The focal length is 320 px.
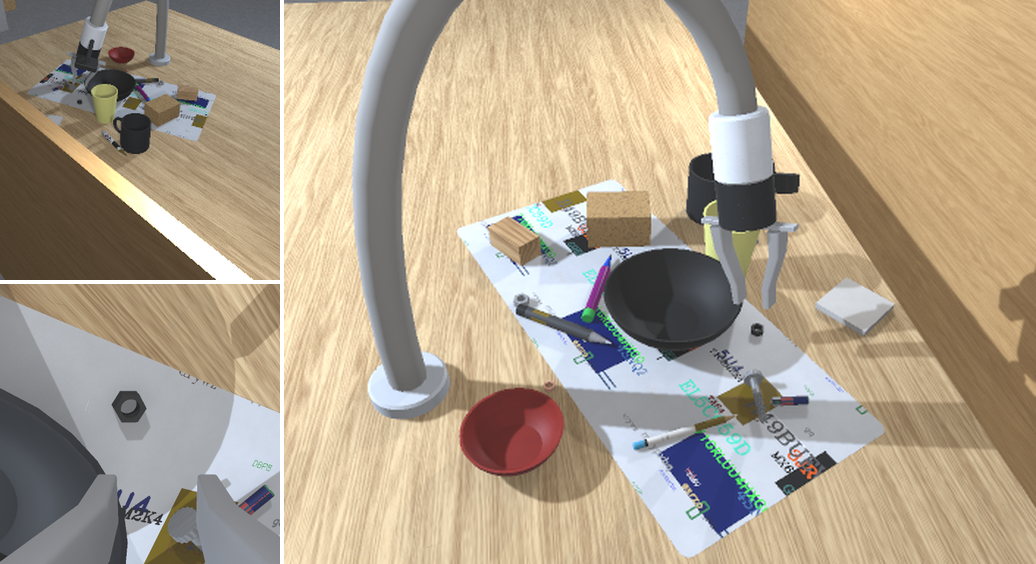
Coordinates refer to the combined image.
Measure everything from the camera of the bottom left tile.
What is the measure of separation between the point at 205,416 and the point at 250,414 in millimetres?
32

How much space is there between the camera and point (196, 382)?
19.3 cm

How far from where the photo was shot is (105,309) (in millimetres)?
166

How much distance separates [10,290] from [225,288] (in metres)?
0.109

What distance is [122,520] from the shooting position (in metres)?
0.146

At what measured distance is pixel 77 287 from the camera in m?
0.160

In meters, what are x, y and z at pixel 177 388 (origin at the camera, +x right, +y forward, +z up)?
(0.022, 0.191, 0.021)

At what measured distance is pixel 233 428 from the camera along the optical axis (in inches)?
8.31

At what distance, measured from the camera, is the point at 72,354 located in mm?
170

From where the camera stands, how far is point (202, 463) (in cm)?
21.5

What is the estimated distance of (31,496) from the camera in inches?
7.33

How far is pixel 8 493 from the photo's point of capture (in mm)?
184

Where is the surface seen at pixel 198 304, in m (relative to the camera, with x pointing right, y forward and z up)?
(0.032, 0.177, 0.064)

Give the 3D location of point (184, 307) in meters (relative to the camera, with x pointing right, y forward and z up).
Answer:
(0.024, 0.176, 0.062)
